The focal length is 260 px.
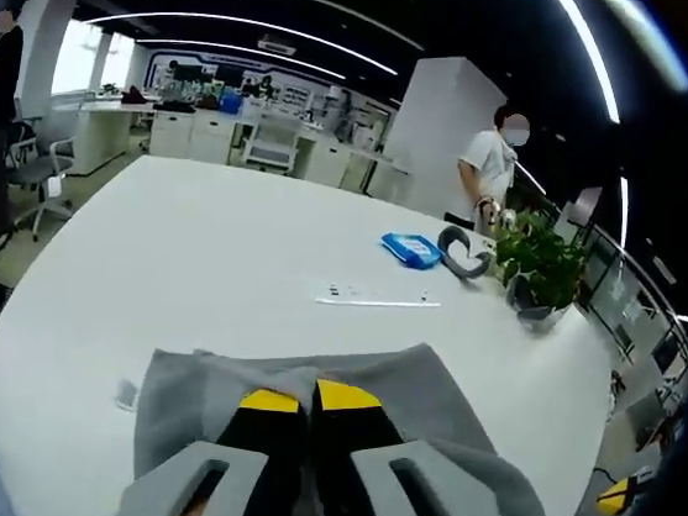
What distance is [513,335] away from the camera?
533mm

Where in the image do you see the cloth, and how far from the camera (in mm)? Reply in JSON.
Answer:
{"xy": [427, 388], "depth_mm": 300}

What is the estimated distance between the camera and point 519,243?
72.2 cm

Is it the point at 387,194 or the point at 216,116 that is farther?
the point at 387,194

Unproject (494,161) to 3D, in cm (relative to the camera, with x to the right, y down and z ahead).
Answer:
(97.2, -61.1, 138.4)

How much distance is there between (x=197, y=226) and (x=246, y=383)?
318mm

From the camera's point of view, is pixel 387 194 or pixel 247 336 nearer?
pixel 247 336

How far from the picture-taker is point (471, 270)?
661 millimetres

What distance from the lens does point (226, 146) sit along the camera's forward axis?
6.871ft

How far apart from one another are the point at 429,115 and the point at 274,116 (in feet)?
6.812

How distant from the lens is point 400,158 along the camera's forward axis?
137.13 inches

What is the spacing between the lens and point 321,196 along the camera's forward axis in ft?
2.668

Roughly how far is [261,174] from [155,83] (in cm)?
554.5

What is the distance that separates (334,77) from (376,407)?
6468 mm

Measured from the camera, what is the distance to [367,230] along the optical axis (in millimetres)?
716

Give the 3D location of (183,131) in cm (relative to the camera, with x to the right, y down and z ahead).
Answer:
(-142.2, -116.8, 184.1)

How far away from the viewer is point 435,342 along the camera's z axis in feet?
1.317

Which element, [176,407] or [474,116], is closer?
[176,407]
